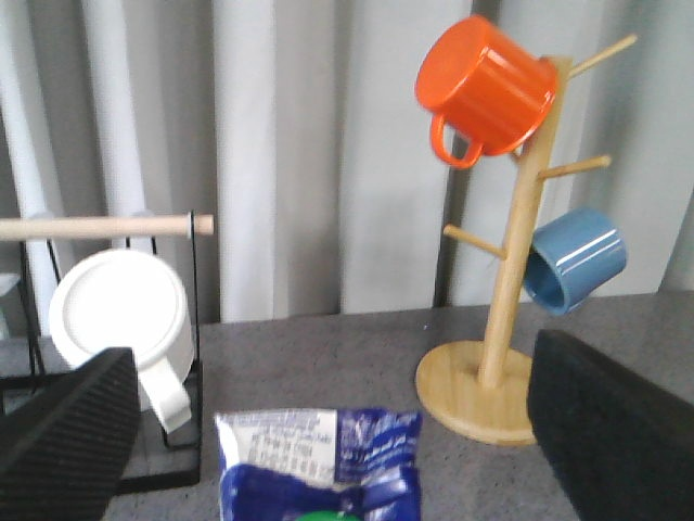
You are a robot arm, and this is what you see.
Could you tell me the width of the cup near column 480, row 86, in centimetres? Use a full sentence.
The cup near column 480, row 86 measures 9.0 centimetres across.
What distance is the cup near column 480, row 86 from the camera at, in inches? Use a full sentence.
The estimated depth of the cup near column 480, row 86 from the camera is 13.6 inches.
